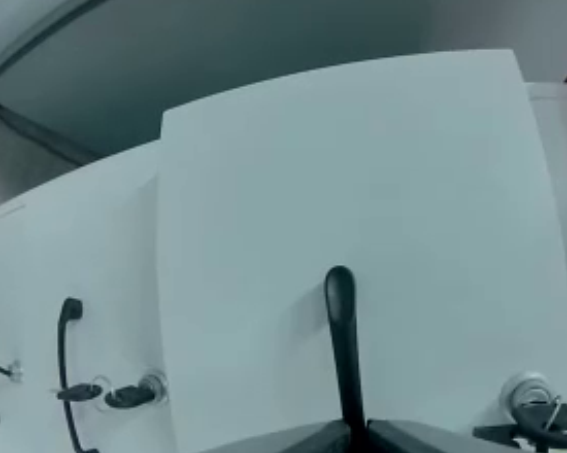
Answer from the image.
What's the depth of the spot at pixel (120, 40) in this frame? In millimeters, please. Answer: 410 millimeters
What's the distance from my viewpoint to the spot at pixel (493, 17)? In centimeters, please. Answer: 32.1 centimeters
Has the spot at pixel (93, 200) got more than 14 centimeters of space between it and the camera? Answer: yes
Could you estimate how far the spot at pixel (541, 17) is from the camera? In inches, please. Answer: 11.6 inches
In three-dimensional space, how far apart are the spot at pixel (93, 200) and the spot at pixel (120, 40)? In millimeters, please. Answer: 311 millimeters
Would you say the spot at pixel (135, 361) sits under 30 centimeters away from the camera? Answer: yes
